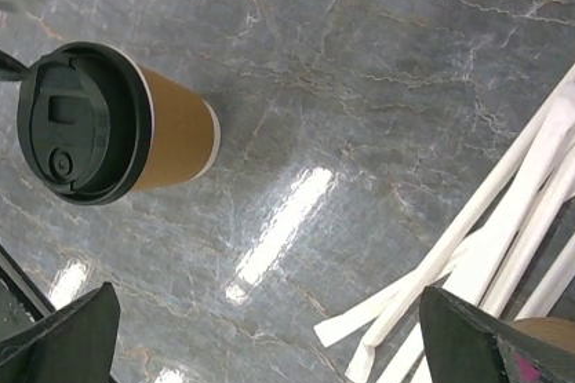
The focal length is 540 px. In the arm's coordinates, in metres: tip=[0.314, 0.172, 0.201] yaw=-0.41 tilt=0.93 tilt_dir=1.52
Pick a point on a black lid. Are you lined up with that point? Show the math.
Black lid: pixel (82, 112)
Where the gripper would land, going straight down: (406, 257)
Gap right in the image ≈ -0.143 m
Gap up in the image ≈ 0.078 m
Image right, in the arm's axes = (cos(yaw), sin(yaw)) = (cos(-0.41), sin(-0.41)) = (0.917, -0.399)
Image up, in the arm's axes = (-sin(yaw), cos(yaw)) = (0.399, 0.917)
Move = gap right · image right + gap up · image up = -0.143 · (0.917, -0.399) + 0.078 · (0.399, 0.917) = (-0.100, 0.129) m
Goal = tip + move = (0.314, 0.172) + (-0.100, 0.129) = (0.214, 0.301) m
Distance to move = √((-0.100)² + 0.129²) = 0.163 m
Lined up (within 0.02 m)? 0.163 ≥ 0.02, so no
